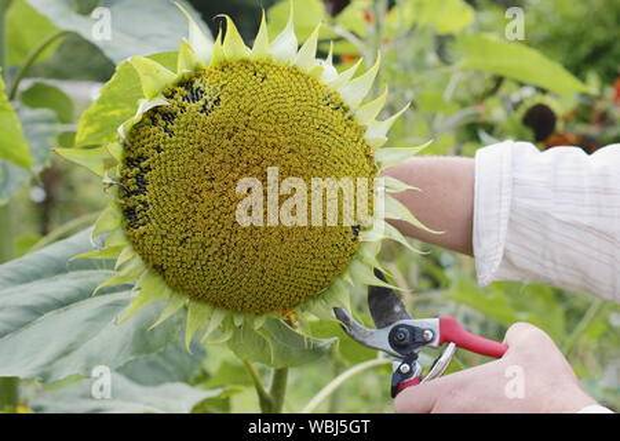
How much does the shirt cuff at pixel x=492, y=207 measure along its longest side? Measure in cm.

Somewhere around 11.4 centimetres.

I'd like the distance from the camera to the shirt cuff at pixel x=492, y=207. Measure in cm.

Roughly 102.7 centimetres from the viewpoint.

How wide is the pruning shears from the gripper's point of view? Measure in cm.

About 6.1 centimetres across.

